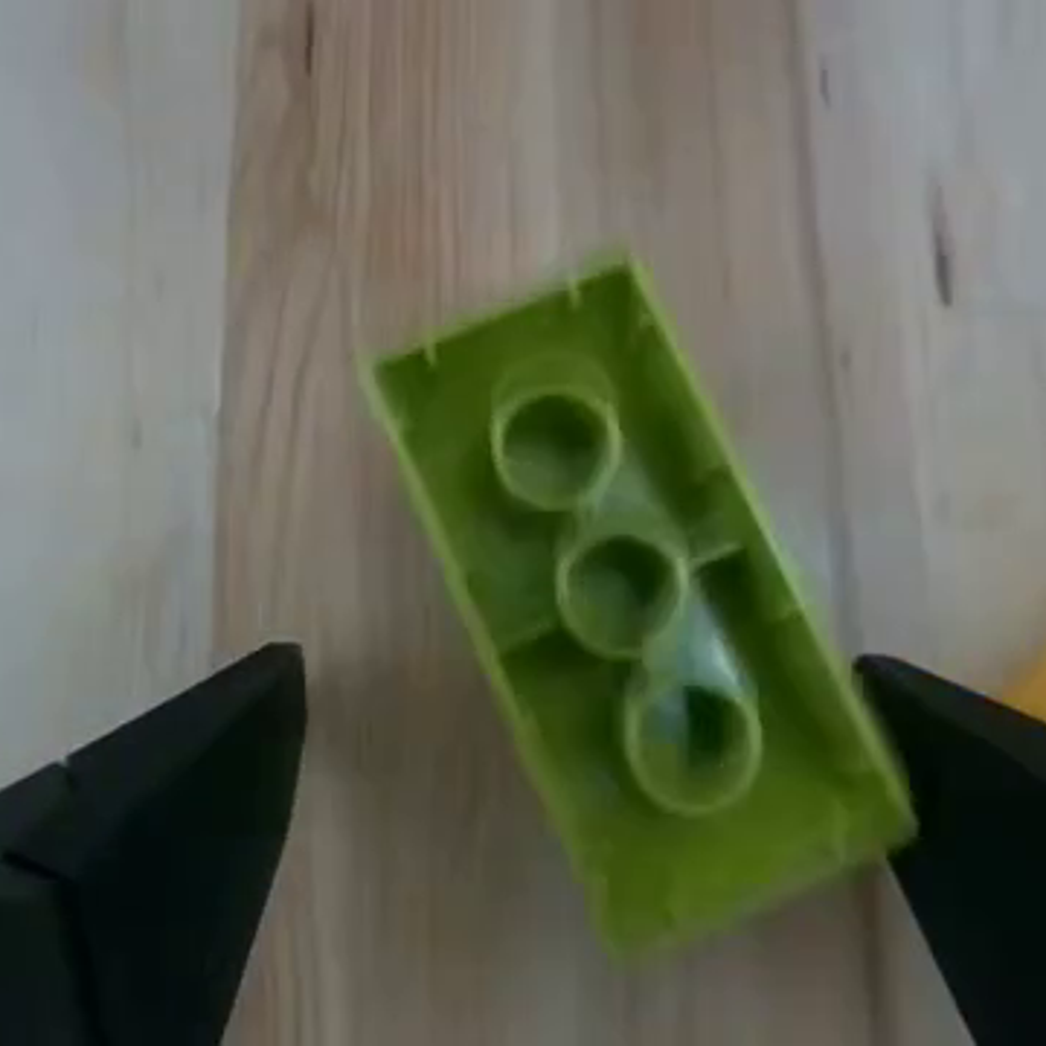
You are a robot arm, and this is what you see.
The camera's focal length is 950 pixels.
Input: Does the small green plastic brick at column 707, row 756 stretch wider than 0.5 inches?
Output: Yes
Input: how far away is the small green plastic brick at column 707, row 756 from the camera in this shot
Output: 9.2 centimeters
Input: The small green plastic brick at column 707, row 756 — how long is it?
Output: 6.3 centimeters
